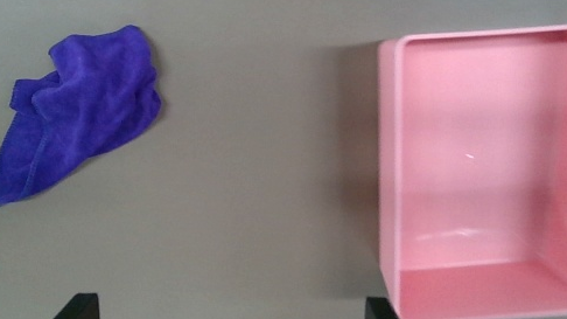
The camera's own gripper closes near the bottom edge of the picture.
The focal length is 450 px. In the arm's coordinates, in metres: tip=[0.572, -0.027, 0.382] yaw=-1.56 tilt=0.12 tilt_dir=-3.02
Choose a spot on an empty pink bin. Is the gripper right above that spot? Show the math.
Empty pink bin: at (392, 174)
Spot straight below the gripper: (249, 114)
Gap right in the image ≈ 0.152 m
Gap up in the image ≈ -0.055 m
Image right, in the arm's axes = (cos(yaw), sin(yaw)) = (cos(-1.56), sin(-1.56)) = (0.011, -1.000)
Image up, in the arm's axes = (-sin(yaw), cos(yaw)) = (1.000, 0.011)
Move = gap right · image right + gap up · image up = 0.152 · (0.011, -1.000) + (-0.055) · (1.000, 0.011) = (-0.053, -0.153) m
New position = tip + move = (0.572, -0.027) + (-0.053, -0.153) = (0.519, -0.180) m
Distance to move = √((-0.053)² + (-0.153)²) = 0.162 m
Lined up (within 0.02 m)? 0.162 ≥ 0.02, so no
